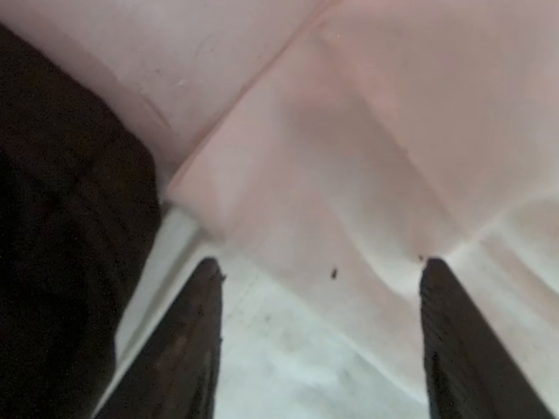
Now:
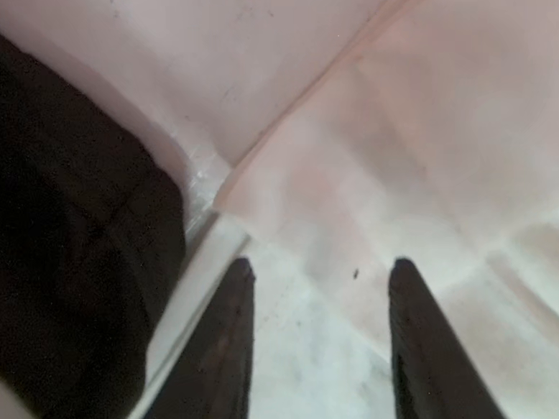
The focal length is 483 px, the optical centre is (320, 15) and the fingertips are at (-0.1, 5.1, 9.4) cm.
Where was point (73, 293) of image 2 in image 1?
[27, 271]
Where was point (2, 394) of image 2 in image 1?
out of view
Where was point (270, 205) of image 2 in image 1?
[230, 192]
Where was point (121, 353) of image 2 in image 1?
[86, 336]
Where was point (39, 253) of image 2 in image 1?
out of view
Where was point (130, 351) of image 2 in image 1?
[97, 333]
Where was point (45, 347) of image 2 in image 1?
out of view
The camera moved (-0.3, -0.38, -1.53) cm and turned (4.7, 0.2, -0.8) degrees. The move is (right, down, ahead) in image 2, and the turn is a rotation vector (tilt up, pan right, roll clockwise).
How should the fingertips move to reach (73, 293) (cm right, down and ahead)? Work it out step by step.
Match in image 1: (27, 271)
Lens distortion: small
With the camera's turn undone = (27, 271) rotated by (-4.7, -0.2, 0.8) degrees = (6, 320)
Shift in x = 6 − 73 = -67 px
Pixels from centre = 6 − 320 = -314 px
Depth = (focal length × move right − pixels from centre × move ahead) ÷ shift = (483 × (-0.3) − (-314) × (-1.53)) ÷ (-67) = (-144.9 − 480.42) ÷ (-67) = -625.32 ÷ (-67) = 9.3 cm
Right of the camera ≈ -4.8 cm
Down from the camera ≈ 5.0 cm
From the fingertips = (right, down, depth) − fingertips = (-4.8, 5.0, 9.3) − (-0.1, 5.1, 9.4) = (-4.7, -0.1, -0.1) cm
If I closed now, would that point be between the fingertips? maybe
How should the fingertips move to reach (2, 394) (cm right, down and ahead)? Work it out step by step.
Match in image 1: out of view, so can't triangulate
Estimated depth ≈ 8.4 cm
Right of the camera ≈ -5.6 cm
Down from the camera ≈ 6.2 cm
From the fingertips = (right, down, depth) − fingertips = (-5.6, 6.2, 8.4) − (-0.1, 5.1, 9.4) = (-5.5, 1.1, -1.0) cm
If I closed now, would that point be between the fingertips? no
